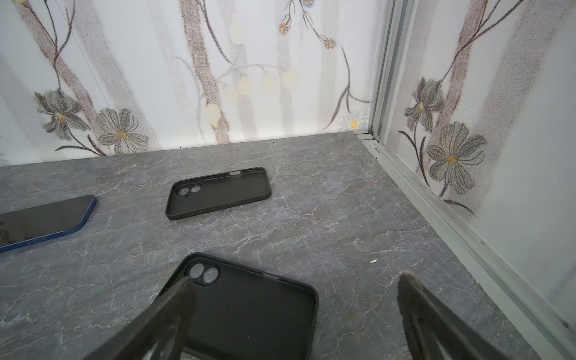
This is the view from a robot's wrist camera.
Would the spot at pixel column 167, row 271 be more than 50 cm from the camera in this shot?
nope
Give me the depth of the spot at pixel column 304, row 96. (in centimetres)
48.2 cm
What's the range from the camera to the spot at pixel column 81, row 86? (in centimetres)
40.7 cm
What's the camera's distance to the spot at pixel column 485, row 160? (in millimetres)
279 mm
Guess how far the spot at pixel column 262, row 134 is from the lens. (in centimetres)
51.0 cm
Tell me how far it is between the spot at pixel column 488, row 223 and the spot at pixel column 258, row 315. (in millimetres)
322 mm
